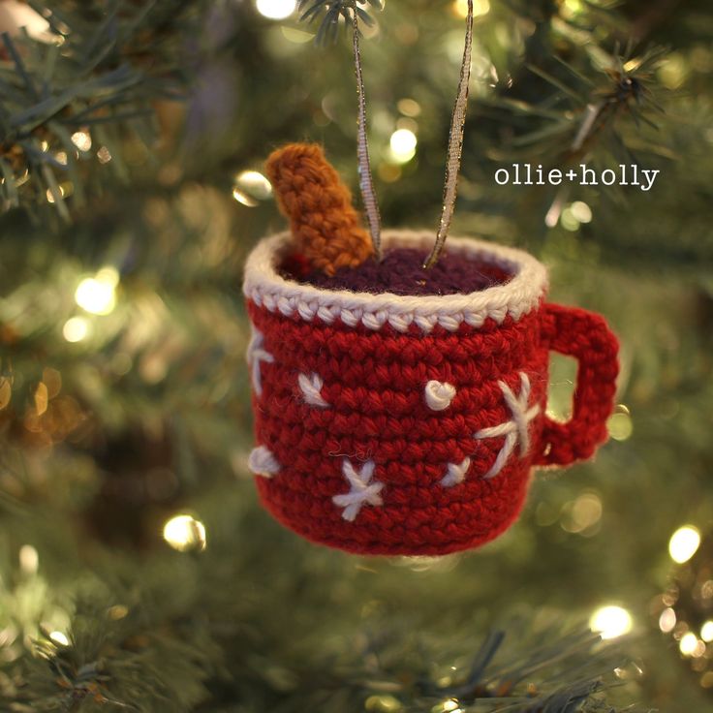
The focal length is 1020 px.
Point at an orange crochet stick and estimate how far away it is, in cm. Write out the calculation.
Pixel: (318, 208)
Opposite edges: (284, 146), (350, 266)
Apparent size = √((350 - 284)² + (266 - 146)²) = 137 px
Physical size ≈ 2.9 cm
Distance from the camera = focal length × physical size / apparent size = 1020 × 2.9 / 137 = 21.6 cm
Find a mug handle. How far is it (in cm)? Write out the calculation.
Pixel: (588, 386)
Opposite edges: (576, 459), (584, 310)
Apparent size = √((584 - 576)² + (459 - 310)²) = 149 px
Physical size ≈ 3.3 cm
Distance from the camera = focal length × physical size / apparent size = 1020 × 3.3 / 149 = 22.6 cm
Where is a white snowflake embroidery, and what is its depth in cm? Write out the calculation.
Pixel: (511, 425)
Opposite edges: (496, 475), (526, 374)
Apparent size = √((526 - 496)² + (475 - 374)²) = 105 px
Physical size ≈ 2.2 cm
Distance from the camera = focal length × physical size / apparent size = 1020 × 2.2 / 105 = 21.4 cm
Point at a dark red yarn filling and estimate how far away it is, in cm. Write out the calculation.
Pixel: (402, 275)
Opposite edges: (280, 271), (511, 275)
Apparent size = √((511 - 280)² + (275 - 271)²) = 231 px
Physical size ≈ 4.8 cm
Distance from the camera = focal length × physical size / apparent size = 1020 × 4.8 / 231 = 21.2 cm
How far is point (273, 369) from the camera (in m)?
0.21
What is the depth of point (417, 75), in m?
0.29
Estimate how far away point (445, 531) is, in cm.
21.0
